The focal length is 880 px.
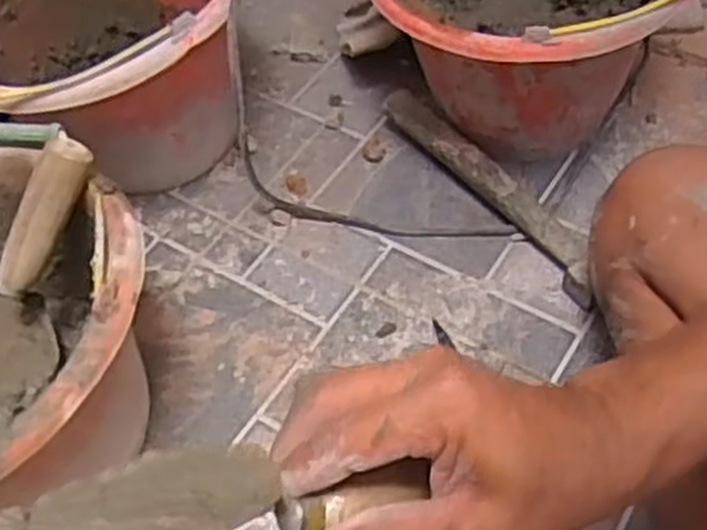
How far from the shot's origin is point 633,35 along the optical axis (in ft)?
2.337

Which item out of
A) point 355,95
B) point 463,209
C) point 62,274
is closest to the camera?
point 62,274

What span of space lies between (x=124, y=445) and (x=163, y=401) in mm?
55

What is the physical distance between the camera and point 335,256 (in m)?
0.842

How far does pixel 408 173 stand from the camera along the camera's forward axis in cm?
89.5

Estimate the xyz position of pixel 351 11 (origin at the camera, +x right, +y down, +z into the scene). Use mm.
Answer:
(-2, -293, 1015)

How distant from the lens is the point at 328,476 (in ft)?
1.158

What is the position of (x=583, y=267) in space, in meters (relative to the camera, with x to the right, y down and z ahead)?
(0.203, 0.003, 0.765)

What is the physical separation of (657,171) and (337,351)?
311mm

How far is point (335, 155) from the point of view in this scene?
0.919 metres

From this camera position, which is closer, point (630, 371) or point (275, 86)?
point (630, 371)

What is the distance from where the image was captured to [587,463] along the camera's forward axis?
0.356 metres

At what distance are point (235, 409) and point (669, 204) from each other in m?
0.392

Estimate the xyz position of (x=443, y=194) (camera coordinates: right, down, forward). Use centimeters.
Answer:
(8.9, -7.0, 87.2)

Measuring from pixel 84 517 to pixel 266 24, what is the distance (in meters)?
0.828

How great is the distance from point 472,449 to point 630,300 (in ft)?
1.121

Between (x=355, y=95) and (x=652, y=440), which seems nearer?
(x=652, y=440)

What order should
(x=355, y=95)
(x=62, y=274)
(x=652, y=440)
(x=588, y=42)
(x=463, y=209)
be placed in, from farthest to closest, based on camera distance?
(x=355, y=95) → (x=463, y=209) → (x=62, y=274) → (x=588, y=42) → (x=652, y=440)

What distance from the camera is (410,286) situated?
813mm

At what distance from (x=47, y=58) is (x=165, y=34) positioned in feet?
0.735

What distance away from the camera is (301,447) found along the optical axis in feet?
1.191

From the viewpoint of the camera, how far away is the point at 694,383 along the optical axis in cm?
37.4

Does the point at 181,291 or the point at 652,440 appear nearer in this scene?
the point at 652,440
